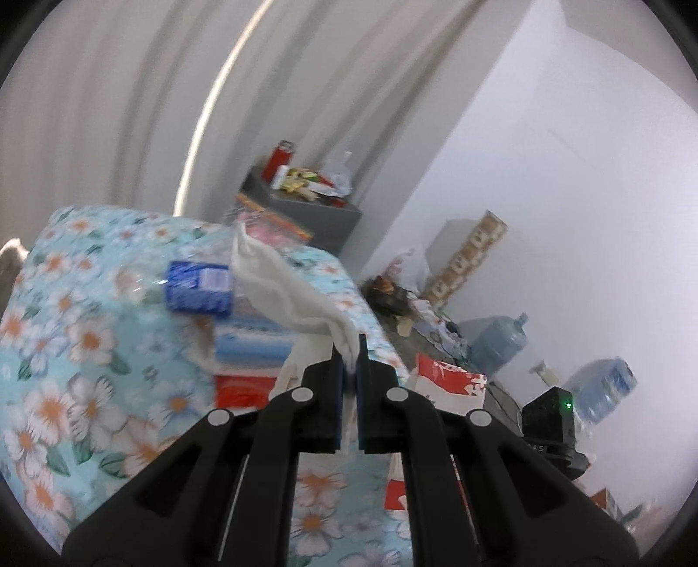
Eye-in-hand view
Question: Which object has the greater depth, the spot at (x=481, y=231) or the spot at (x=429, y=447)?
Answer: spot at (x=481, y=231)

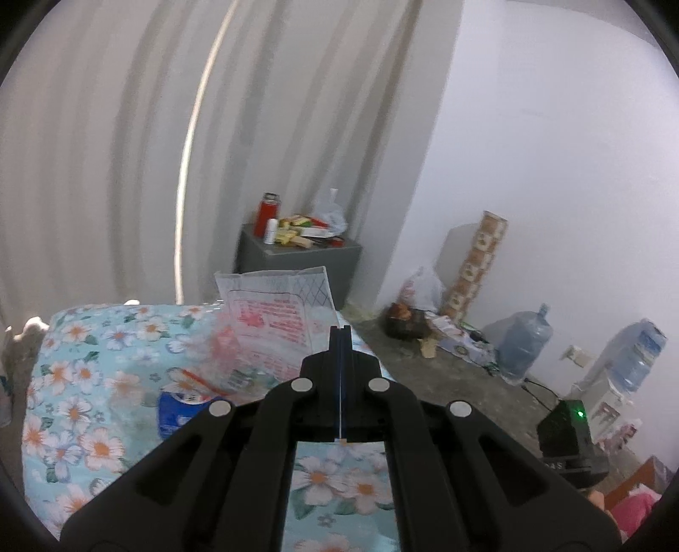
Question: Which object has the greater depth, the spot at (x=302, y=209) or the spot at (x=365, y=412)?
Answer: spot at (x=302, y=209)

